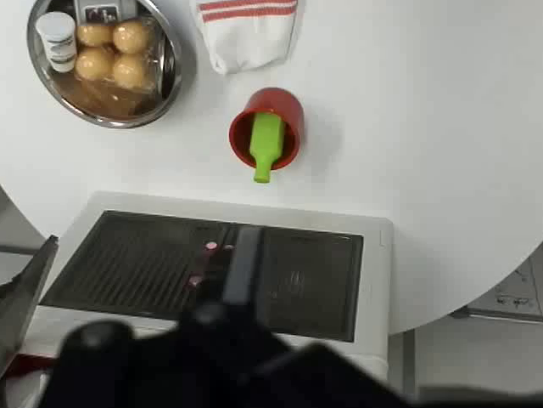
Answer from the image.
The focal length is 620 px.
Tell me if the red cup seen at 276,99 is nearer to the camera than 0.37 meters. No.
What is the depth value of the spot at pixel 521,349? 1.129 meters.
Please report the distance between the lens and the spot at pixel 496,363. 1.110 meters.
